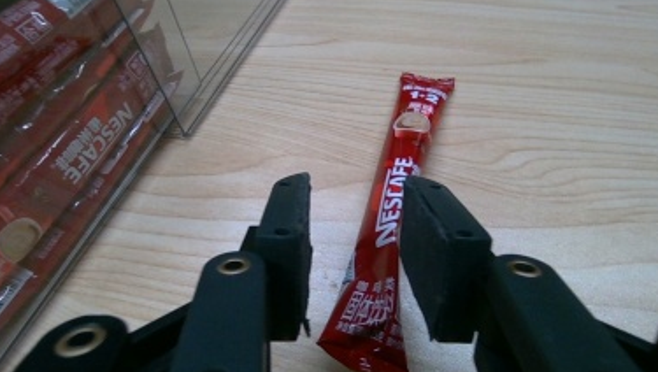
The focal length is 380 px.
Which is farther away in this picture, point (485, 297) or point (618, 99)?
Point (618, 99).

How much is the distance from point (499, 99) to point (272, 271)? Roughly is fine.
6in.

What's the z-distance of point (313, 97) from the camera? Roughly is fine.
8in.

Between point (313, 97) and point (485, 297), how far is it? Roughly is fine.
6in.

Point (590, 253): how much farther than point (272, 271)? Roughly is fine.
2in.

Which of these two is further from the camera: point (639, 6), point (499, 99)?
Point (639, 6).

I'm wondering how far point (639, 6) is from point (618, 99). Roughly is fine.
4in.

